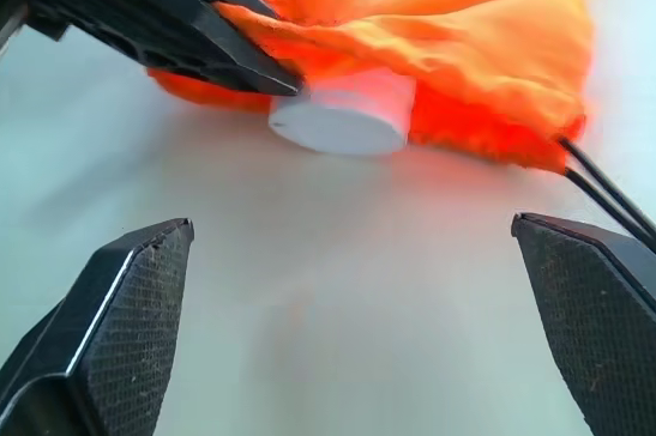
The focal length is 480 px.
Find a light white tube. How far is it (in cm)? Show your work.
Position in the image: (342, 111)
Opposite edges: (270, 111), (410, 111)
Size in the image = 410 - 270 = 140 px
Actual size: about 4.2 cm
Distance = focal length * actual size / size in the image = 480 * 4.2 / 140 = 14.4 cm
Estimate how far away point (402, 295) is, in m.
0.123
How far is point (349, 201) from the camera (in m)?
0.142
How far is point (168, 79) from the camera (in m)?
0.156
